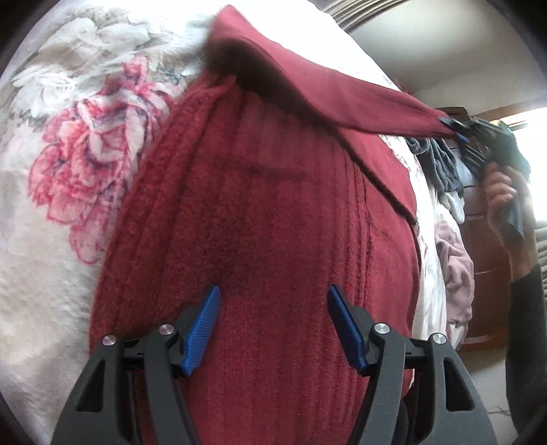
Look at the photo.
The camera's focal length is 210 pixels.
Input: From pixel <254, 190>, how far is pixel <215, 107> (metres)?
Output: That's roughly 0.065 metres.
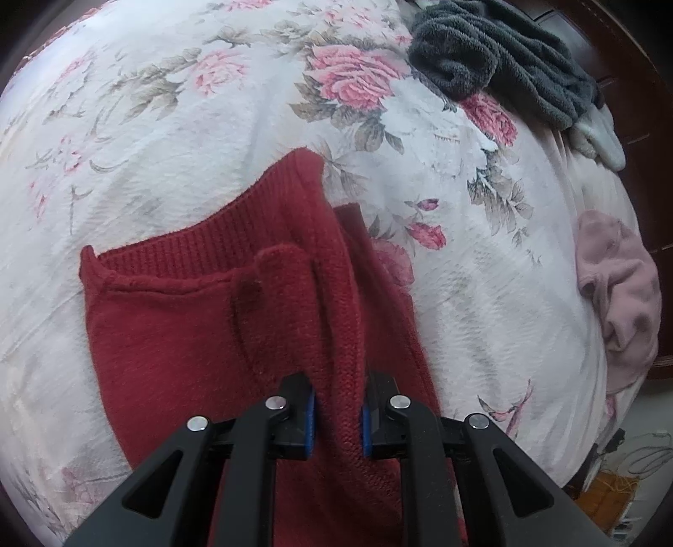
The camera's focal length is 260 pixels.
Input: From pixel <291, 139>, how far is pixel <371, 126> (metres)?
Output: That's roughly 0.083 metres.
